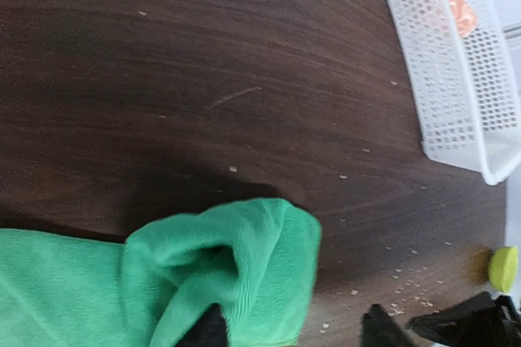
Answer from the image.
What would it take, sideways and vertically, for the arm to point at the green towel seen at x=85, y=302?
(A) right by 0.144m / up by 0.066m (B) left by 0.144m / down by 0.066m (C) right by 0.144m / down by 0.066m (D) left by 0.144m / up by 0.066m
(B) left by 0.144m / down by 0.066m
Give the distance from the end effector fingertips to the white plastic basket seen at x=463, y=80.
(A) 1.165m (B) 0.316m (C) 0.607m
(B) 0.316m
how much further forward from the jaw tips to the green towel
(A) 0.064m (B) 0.025m (C) 0.040m (D) 0.102m
(C) 0.040m
